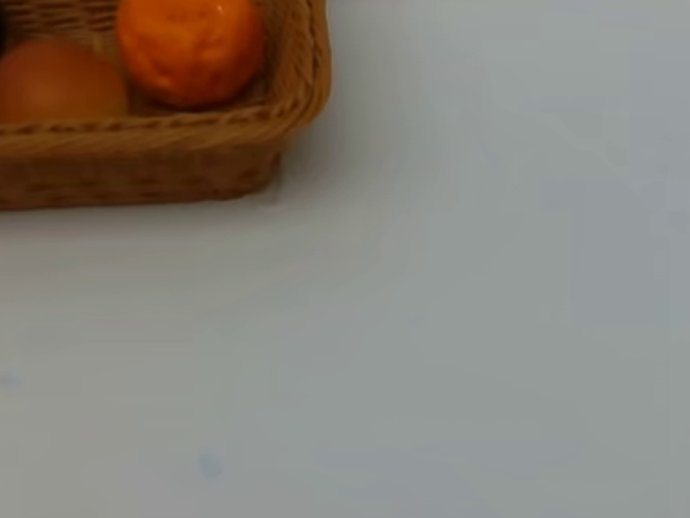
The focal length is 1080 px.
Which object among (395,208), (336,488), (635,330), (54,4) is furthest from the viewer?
(54,4)

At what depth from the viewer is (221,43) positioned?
54.8cm

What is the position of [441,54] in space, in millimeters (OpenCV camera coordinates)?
(57, -120, 638)

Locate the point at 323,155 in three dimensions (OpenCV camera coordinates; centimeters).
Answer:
(-1.1, -5.5, 57.6)

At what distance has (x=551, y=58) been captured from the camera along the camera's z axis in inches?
24.92

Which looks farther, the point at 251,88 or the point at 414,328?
the point at 251,88

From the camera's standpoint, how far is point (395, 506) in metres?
0.421

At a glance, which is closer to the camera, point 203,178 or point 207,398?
point 207,398

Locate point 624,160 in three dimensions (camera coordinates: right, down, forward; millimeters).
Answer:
(148, -52, 566)

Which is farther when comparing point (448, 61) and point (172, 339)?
point (448, 61)

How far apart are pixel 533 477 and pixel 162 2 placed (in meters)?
0.297

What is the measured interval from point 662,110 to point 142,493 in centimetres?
35.1

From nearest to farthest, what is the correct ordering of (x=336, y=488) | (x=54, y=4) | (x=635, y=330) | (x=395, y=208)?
1. (x=336, y=488)
2. (x=635, y=330)
3. (x=395, y=208)
4. (x=54, y=4)

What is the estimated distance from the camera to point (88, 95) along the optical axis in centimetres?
52.2

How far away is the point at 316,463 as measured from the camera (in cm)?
43.7

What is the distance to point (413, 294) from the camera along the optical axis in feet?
1.647

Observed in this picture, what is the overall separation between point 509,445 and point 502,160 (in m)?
0.183

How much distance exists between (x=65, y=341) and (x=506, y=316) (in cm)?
19.7

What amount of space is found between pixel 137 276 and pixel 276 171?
9.6 cm

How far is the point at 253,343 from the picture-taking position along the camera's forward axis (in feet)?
1.589

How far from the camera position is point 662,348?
1.555 ft

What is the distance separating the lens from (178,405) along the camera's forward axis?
1.511 ft

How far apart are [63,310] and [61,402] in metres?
0.053
